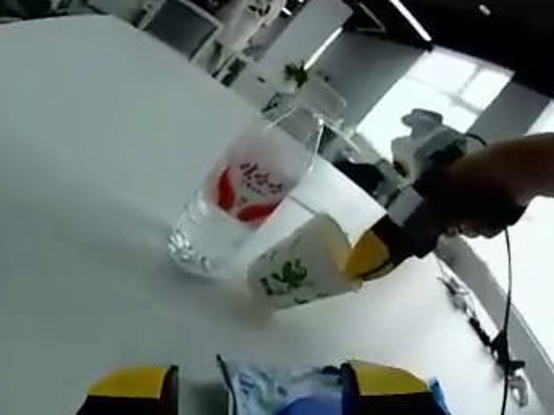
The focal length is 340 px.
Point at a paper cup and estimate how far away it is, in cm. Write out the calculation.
Position in the image: (297, 272)
Edges: (248, 278), (349, 249)
Apparent span = √((349 − 248)² + (278 − 249)²) = 105 px
Actual span ≈ 9.2 cm
Distance from the camera = focal length × actual span / apparent span = 340 × 9.2 / 105 = 29.8 cm
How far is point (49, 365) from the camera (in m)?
0.138
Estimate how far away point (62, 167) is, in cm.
25.4
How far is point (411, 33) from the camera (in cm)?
419.3
